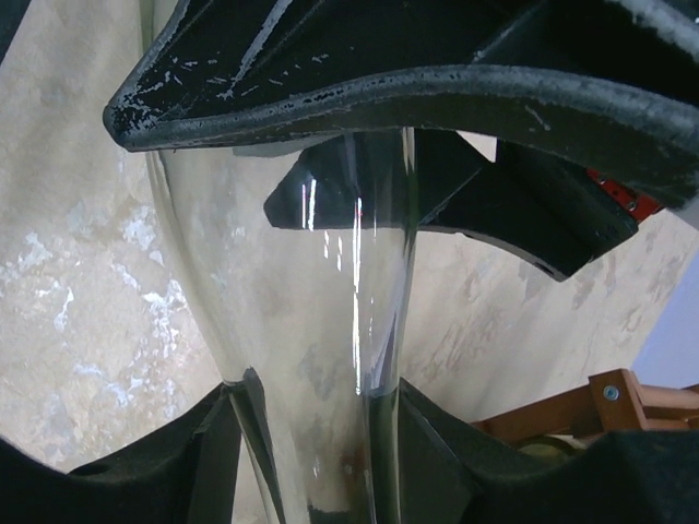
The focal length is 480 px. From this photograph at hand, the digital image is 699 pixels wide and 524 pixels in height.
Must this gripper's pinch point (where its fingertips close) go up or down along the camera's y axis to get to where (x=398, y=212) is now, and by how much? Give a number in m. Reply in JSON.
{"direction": "up", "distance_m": 0.055}

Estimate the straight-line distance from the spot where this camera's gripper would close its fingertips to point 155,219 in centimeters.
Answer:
16.6

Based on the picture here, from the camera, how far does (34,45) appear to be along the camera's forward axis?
212mm

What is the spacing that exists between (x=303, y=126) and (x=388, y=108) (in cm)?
1.8

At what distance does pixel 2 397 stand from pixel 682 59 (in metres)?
0.31

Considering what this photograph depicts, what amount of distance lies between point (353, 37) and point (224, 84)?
29mm

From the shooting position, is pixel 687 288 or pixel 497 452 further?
pixel 687 288

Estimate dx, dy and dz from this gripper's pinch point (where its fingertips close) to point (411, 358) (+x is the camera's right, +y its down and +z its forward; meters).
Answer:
(0.062, 0.044, 0.259)

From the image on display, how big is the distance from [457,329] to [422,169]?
0.27m

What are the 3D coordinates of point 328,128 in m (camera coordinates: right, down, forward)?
(-0.004, -0.026, 0.094)

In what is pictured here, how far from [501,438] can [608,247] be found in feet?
0.70

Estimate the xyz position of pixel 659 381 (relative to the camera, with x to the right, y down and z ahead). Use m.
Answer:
(0.385, 0.149, 0.606)

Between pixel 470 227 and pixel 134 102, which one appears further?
pixel 470 227

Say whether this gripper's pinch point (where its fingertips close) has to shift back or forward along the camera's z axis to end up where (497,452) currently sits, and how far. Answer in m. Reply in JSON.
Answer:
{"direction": "back", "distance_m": 0.066}

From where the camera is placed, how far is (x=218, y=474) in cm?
9.7

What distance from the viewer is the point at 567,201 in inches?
5.98

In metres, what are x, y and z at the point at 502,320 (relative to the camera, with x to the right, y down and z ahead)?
(0.144, 0.055, 0.454)

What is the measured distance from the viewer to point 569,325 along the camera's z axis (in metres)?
0.52

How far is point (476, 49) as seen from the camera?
0.262ft

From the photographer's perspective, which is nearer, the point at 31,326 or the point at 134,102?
the point at 134,102

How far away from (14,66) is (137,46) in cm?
5.6

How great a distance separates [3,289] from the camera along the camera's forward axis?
0.765ft

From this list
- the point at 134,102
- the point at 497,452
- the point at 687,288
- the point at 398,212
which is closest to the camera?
the point at 497,452

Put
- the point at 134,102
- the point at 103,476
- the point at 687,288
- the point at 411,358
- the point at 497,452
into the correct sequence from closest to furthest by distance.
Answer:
1. the point at 103,476
2. the point at 497,452
3. the point at 134,102
4. the point at 411,358
5. the point at 687,288

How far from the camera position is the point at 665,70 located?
0.07 m

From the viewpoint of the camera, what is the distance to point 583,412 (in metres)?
0.28

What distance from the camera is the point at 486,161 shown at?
176 mm
